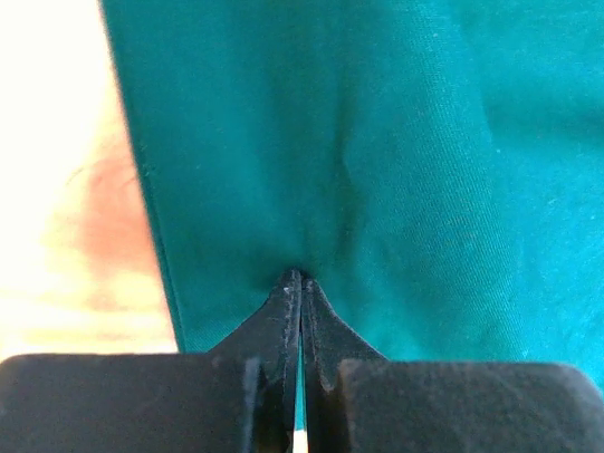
What distance is the green cloth located at (406, 129) from the camera at (cm)?
Answer:
The camera is 14.5 cm from the green cloth located at (406, 129).
What distance is the spot at (368, 152) from the camera at (cm)?
Answer:
The camera is 14.5 cm from the spot at (368, 152).
What distance is the spot at (491, 84) from the camera at (cm)?
Answer:
The camera is 15.6 cm from the spot at (491, 84).
What distance is the spot at (352, 252) from the camera at (cm)?
Answer:
The camera is 15.8 cm from the spot at (352, 252).
What distance is the spot at (88, 192) from the camera at (cm)?
Answer:
The camera is 11.3 cm from the spot at (88, 192).
What distance is the spot at (404, 341) from the camera at (cm)?
Answer:
The camera is 18.0 cm from the spot at (404, 341).
